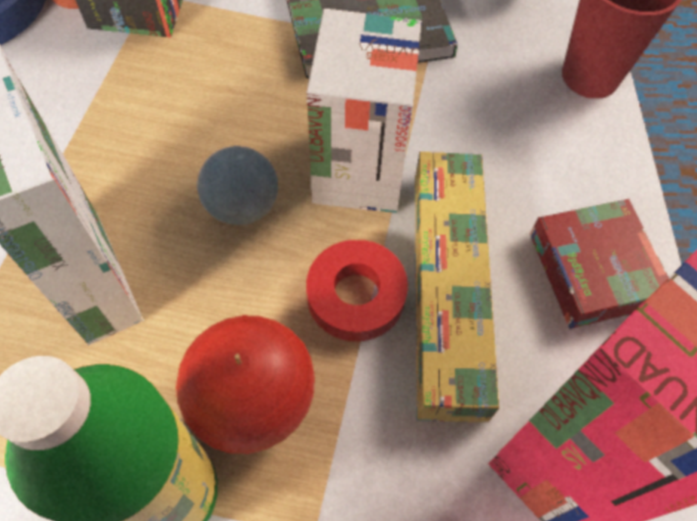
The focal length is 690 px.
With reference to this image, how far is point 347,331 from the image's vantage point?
0.46 meters

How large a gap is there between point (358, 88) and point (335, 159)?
67mm

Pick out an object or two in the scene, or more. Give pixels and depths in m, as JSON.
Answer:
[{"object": "box", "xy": [28, 192], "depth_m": 0.327}]

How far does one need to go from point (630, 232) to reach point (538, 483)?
0.669 ft

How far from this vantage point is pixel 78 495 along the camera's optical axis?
279 millimetres

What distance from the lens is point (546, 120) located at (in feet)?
1.86

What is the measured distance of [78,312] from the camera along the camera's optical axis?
43.1 cm

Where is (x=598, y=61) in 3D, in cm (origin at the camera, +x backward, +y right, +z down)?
(-53.8, 20.2, -16.1)

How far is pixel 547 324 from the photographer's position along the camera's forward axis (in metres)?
0.48

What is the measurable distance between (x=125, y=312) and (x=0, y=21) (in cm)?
28.9

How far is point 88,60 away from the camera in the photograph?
58.7cm

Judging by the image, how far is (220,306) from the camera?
486 millimetres

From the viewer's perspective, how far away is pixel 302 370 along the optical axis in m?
0.41

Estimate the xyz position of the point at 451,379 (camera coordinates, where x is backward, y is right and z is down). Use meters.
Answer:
(-0.428, 0.064, 0.074)
